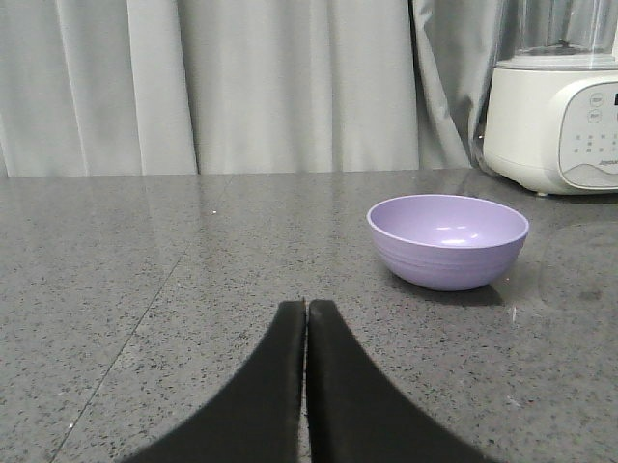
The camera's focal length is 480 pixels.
Please report how much more distance separates the camera from the surface at (544, 162) than from the surface at (323, 390). Tell me briefly. Answer: Around 0.546 m, I think.
Next, the distance between the surface at (544, 162) and the surface at (382, 34). Answer in a sentence. Answer: It comes to 0.317 m.
So how far away from us is the surface at (382, 34) in this picture? Answer in a sentence. Answer: Its depth is about 0.764 m.
